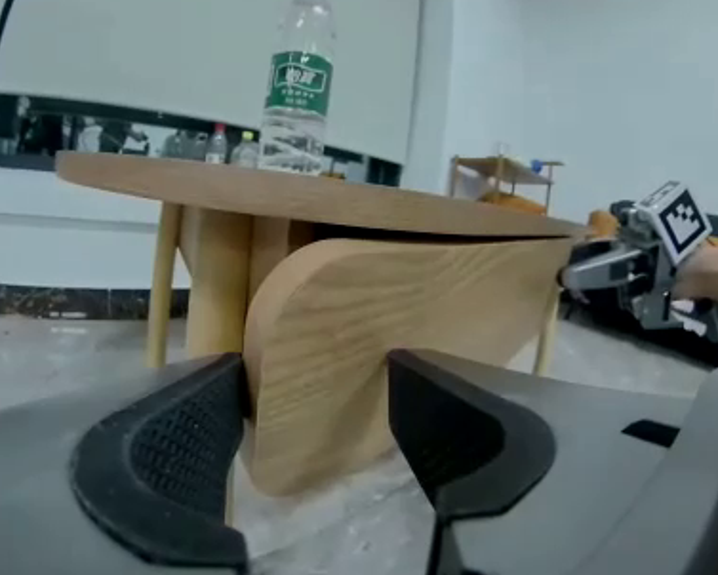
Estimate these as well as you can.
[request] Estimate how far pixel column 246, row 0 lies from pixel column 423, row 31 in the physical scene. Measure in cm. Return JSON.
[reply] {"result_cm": 97.8}
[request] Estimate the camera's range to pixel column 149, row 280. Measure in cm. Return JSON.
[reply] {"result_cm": 69.2}
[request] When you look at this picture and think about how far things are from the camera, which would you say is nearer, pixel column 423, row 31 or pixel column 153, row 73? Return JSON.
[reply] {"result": "pixel column 153, row 73"}
